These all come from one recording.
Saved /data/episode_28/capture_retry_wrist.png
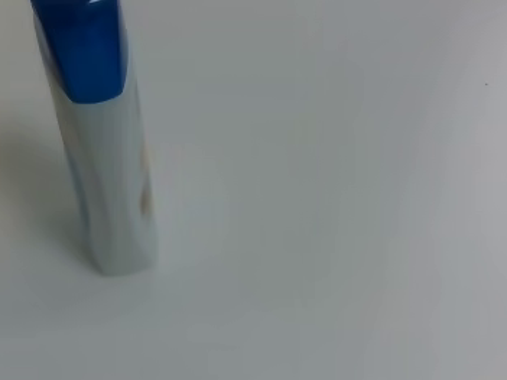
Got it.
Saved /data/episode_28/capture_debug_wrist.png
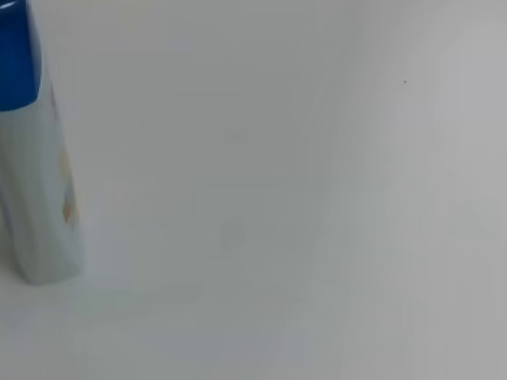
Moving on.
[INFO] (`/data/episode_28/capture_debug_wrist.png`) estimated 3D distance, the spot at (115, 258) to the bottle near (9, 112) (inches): 5
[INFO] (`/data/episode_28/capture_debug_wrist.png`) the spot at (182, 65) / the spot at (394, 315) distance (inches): 8
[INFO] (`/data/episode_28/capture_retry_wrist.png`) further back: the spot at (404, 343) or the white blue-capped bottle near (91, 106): spot at (404, 343)
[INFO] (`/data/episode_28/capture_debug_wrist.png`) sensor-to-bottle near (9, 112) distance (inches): 13
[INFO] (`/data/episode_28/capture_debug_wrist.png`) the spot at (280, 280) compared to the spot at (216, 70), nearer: spot at (280, 280)
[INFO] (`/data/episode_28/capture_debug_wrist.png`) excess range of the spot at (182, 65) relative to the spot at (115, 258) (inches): 3
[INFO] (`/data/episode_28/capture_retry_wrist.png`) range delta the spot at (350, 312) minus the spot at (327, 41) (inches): -5
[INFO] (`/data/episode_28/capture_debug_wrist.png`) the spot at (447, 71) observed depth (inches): 21
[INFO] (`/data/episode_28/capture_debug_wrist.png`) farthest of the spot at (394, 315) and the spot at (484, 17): spot at (484, 17)
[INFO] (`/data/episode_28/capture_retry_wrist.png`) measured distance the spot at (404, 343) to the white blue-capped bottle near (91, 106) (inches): 7
